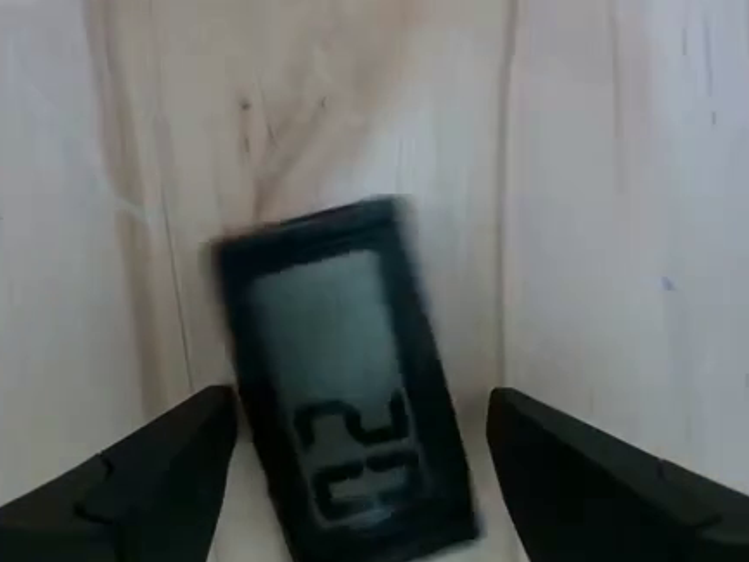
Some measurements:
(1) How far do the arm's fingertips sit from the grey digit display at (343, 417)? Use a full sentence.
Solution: From the fingertips, the distance to the grey digit display at (343, 417) comes to 1.4 cm.
